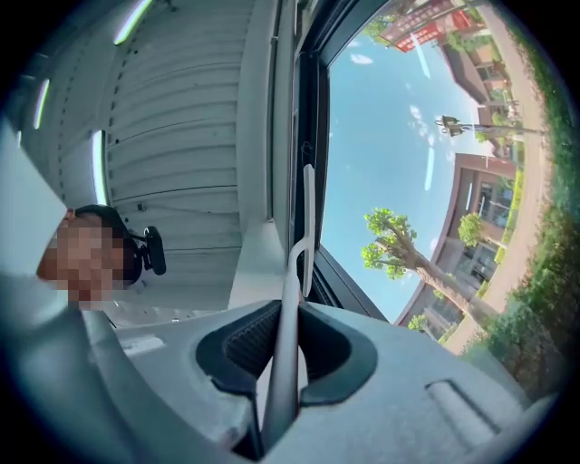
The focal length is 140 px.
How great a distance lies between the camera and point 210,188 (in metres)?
1.250

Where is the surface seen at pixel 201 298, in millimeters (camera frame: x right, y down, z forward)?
(-1273, 933, 1661)

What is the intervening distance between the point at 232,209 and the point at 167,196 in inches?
30.07

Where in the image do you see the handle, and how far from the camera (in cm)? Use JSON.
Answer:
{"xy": [283, 335], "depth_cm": 8.5}

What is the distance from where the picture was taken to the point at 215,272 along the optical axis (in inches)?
62.37

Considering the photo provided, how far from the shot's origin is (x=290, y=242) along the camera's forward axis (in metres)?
0.488

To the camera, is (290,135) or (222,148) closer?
(290,135)

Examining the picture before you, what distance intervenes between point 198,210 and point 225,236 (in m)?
0.399

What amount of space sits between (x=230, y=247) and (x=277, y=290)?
1270 mm

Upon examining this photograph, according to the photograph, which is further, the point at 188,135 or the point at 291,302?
the point at 188,135

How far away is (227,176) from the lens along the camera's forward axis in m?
1.247

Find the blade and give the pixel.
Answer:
[308,227]

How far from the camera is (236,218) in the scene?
4.651 ft

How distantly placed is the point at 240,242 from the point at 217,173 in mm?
779

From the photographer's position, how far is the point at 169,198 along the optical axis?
117.9 cm

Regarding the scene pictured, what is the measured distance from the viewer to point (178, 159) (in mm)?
1064

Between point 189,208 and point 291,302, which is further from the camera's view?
point 189,208

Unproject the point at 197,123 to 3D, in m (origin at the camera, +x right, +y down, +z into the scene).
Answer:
(-0.924, -1.086, 0.984)

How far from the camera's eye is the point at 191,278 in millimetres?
1547
